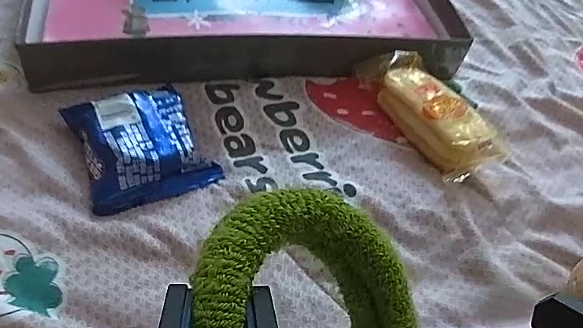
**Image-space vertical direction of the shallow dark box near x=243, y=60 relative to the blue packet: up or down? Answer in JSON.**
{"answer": "up"}

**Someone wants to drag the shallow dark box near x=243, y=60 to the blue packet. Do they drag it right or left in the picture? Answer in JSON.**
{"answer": "left"}

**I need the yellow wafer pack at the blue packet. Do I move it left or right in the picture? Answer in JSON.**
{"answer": "left"}

